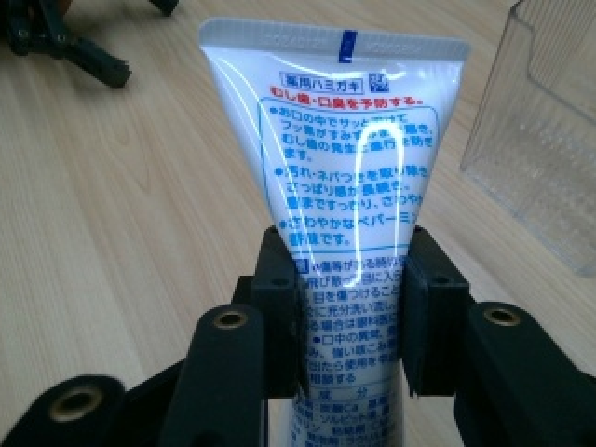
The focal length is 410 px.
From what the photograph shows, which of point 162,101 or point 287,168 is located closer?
point 287,168

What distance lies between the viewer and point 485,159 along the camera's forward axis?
0.765ft

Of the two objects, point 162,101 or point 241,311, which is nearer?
point 241,311

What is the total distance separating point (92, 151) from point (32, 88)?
0.322ft

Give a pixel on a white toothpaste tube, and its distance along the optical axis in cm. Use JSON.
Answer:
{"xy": [339, 151], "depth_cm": 8.3}

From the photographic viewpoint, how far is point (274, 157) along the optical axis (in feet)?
0.276

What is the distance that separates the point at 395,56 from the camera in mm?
85

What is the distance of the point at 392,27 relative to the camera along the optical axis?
33.8 cm

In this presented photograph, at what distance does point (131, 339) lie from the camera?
22.0 centimetres

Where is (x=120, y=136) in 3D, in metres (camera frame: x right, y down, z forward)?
(-0.129, -0.063, 0.296)

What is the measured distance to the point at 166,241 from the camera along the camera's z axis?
0.817 feet

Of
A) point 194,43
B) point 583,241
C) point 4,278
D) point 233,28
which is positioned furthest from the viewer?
point 194,43

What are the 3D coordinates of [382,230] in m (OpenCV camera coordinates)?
(0.018, 0.001, 0.083)

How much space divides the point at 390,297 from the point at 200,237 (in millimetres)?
182

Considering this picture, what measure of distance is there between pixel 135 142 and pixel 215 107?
0.207 feet

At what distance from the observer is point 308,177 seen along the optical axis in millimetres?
84

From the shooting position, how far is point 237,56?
83 mm

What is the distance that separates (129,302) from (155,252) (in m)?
0.033
